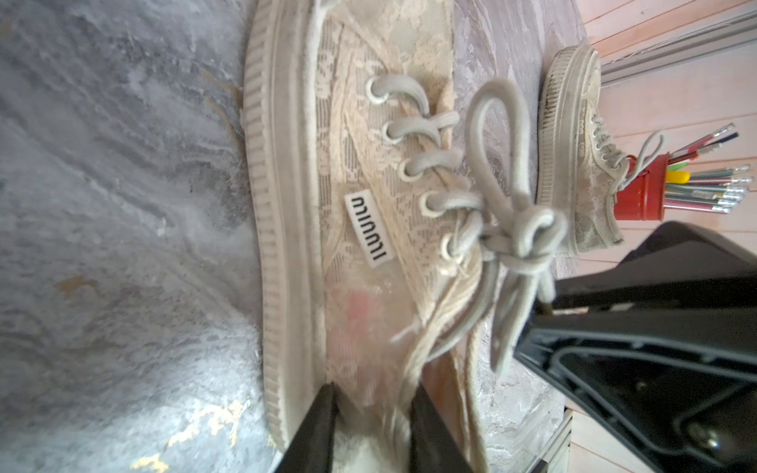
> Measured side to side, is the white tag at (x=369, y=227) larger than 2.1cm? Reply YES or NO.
NO
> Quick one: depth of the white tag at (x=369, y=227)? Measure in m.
0.10
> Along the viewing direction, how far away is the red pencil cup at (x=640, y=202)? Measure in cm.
38
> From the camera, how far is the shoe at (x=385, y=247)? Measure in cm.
9
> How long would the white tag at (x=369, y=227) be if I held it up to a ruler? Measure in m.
0.03
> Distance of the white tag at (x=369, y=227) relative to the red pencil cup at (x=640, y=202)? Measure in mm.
483
